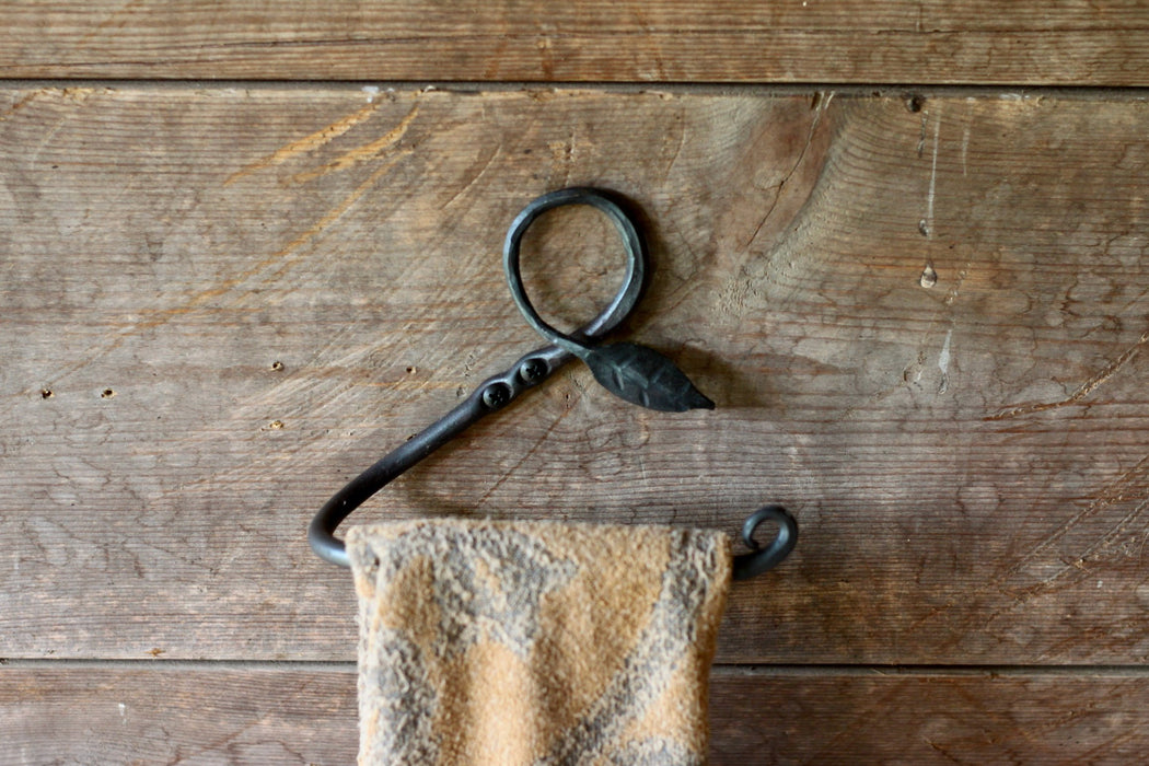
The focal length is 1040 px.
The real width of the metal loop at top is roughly 2.2 in.
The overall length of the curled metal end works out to 1.2 in.
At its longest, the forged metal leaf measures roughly 2.1 in.
